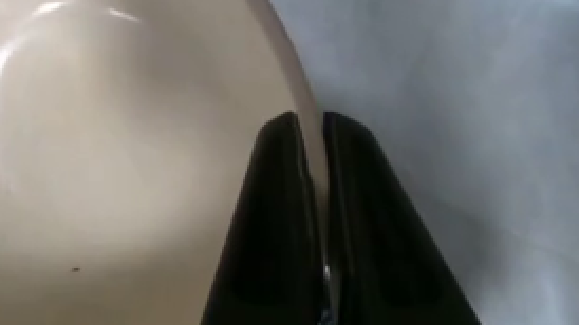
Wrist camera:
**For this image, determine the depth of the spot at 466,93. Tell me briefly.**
65.8 cm from the camera.

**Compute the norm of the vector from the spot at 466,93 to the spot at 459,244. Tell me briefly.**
Around 17.4 cm, point to point.

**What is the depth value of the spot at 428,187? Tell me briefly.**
67.5 cm.

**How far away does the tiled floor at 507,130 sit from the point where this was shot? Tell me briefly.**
About 65.8 cm from the camera.

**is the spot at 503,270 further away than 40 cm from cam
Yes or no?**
yes

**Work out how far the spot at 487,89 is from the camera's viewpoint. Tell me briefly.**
Close to 65.5 cm.

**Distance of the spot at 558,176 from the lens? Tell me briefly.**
Depth: 65.9 cm.

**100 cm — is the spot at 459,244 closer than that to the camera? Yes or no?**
yes

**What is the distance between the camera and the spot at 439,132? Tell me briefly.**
Roughly 66.7 cm from the viewpoint.

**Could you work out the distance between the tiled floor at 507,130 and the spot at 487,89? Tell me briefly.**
~5.1 cm

